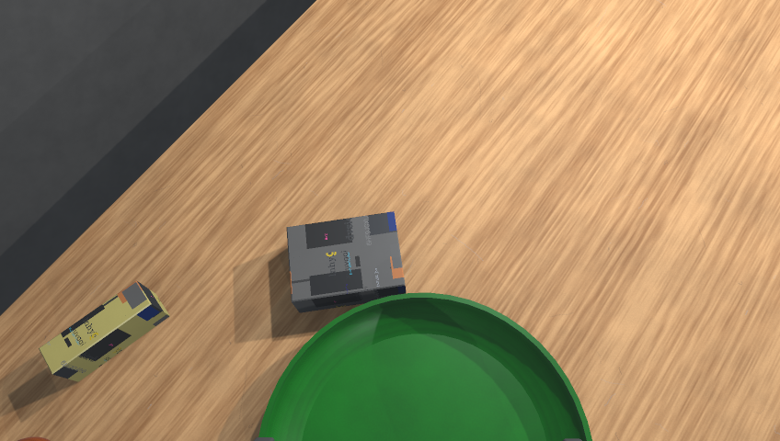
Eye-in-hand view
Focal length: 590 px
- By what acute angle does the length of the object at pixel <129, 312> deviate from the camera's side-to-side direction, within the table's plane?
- ~38 degrees
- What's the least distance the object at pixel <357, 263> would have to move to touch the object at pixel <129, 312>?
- ~3.8 inches
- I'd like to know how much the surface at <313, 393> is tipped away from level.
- ~28 degrees
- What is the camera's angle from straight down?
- ~24 degrees
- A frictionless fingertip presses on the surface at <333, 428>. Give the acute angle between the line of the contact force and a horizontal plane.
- ~90 degrees
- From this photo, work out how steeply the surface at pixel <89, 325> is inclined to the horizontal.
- ~0 degrees
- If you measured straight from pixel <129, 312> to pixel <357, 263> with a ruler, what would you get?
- ~6.4 inches
